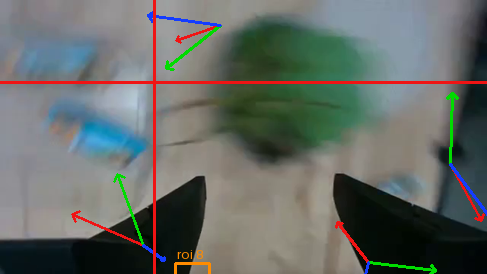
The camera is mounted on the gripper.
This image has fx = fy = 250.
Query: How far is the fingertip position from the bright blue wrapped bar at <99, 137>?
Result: 281mm
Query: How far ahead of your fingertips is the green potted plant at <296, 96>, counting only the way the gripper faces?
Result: 244mm
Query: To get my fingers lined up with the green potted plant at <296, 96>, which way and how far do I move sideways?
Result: right by 59mm
